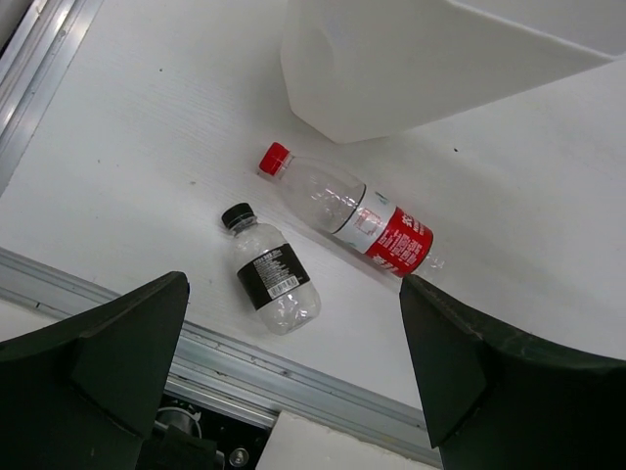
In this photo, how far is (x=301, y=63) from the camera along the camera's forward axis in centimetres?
31.5

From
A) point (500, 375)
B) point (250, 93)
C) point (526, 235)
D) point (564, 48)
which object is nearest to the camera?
point (500, 375)

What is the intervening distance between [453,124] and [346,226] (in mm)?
208

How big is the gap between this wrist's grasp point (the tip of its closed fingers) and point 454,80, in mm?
157

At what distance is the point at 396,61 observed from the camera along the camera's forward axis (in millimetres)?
223

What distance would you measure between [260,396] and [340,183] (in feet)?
0.801

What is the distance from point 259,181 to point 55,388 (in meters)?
0.355

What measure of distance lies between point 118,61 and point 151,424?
38.4 centimetres

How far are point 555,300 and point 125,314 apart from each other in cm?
55.0

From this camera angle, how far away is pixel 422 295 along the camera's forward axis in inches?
4.80

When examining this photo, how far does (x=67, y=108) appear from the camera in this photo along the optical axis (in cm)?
37.5

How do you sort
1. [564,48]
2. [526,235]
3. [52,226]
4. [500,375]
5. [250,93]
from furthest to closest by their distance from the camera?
[526,235], [250,93], [52,226], [564,48], [500,375]

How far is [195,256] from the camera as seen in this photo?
1.317ft

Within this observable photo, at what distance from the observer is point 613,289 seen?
51.9cm

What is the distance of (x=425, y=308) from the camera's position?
117 mm

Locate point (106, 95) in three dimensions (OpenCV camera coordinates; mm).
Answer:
(-201, -144, 382)

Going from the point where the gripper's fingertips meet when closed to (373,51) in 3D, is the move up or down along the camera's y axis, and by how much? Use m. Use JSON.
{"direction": "up", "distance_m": 0.128}

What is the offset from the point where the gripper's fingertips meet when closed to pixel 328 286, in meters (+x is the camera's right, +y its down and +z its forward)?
(0.031, 0.037, 0.283)

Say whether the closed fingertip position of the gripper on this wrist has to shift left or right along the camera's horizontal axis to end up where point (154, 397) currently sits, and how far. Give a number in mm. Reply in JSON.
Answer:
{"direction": "left", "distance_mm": 42}

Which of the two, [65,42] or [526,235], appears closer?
[65,42]

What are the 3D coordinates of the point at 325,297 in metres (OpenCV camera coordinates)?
(0.022, 0.065, 0.432)

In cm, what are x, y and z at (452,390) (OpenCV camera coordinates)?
(3.7, 3.8, 9.7)

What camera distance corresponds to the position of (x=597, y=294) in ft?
1.683

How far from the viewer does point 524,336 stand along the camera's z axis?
0.084 m

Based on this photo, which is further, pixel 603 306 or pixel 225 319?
pixel 603 306

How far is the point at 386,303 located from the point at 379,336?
39mm

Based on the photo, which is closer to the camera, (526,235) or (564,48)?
(564,48)
